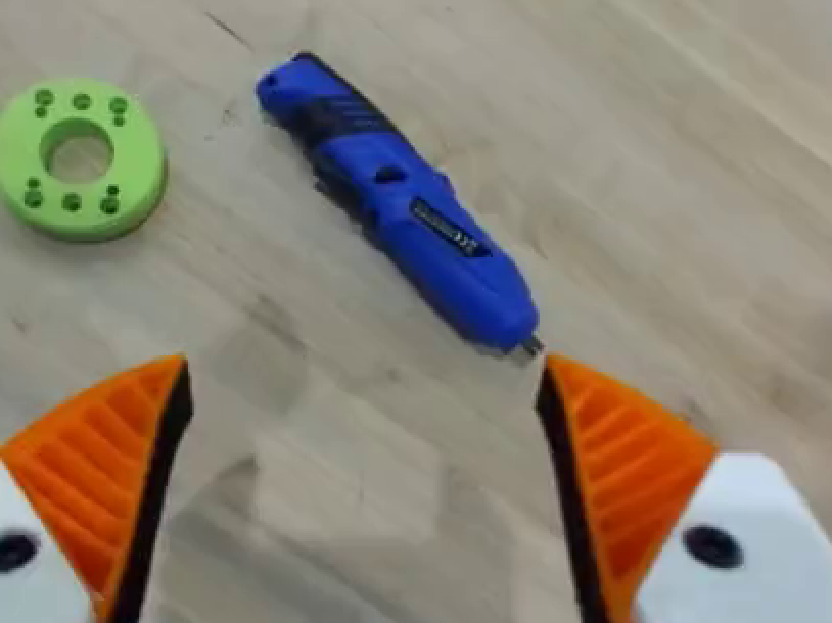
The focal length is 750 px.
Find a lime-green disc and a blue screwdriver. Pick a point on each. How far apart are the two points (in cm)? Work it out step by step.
Lime-green disc: at (82, 211), depth: about 39.0 cm
Blue screwdriver: at (391, 190), depth: about 40.1 cm
Gap across the image: about 16.2 cm
Depth gap = 40.1 - 39.0 = 1.1 cm
Distance = sqrt(gap across the image^2 + depth gap^2) = sqrt(16.2^2 + 1.1^2) = 16.2 cm
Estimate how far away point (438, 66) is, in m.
0.465
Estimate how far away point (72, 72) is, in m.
0.423
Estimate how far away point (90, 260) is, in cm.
40.6
